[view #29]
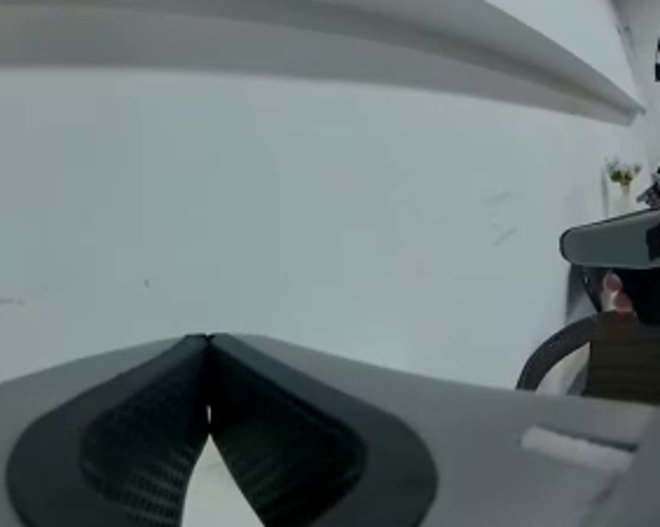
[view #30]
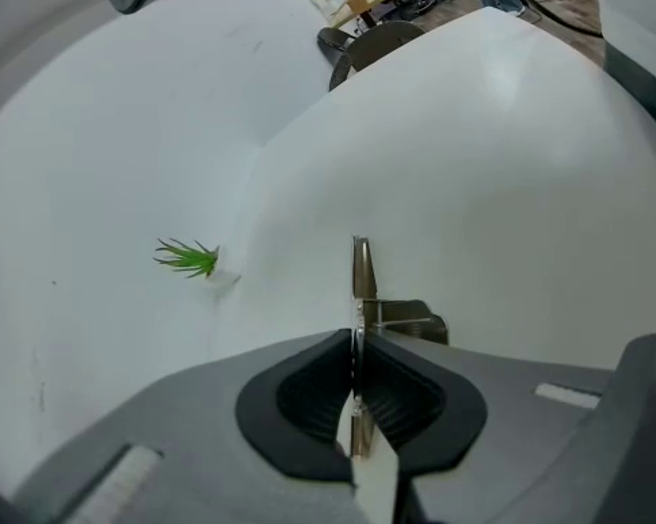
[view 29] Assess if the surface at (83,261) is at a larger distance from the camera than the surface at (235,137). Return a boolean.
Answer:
False
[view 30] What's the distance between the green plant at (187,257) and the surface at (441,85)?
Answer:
Approx. 16.8 inches.
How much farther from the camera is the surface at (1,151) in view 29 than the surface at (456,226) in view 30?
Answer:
5.6 inches.
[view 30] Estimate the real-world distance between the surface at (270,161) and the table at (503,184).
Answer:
Approx. 16.9 inches.
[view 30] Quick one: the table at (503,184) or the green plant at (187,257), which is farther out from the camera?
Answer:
The green plant.
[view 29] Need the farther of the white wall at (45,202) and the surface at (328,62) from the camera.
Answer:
The surface at (328,62).
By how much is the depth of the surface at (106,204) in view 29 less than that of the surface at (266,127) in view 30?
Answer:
6.4 inches.
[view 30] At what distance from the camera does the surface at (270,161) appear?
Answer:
Approx. 16.2 inches.
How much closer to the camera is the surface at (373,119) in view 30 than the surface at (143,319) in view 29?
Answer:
7.2 inches.
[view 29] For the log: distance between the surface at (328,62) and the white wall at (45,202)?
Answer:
Approx. 20.6 inches.
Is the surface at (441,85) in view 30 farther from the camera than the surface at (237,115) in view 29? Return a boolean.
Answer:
False
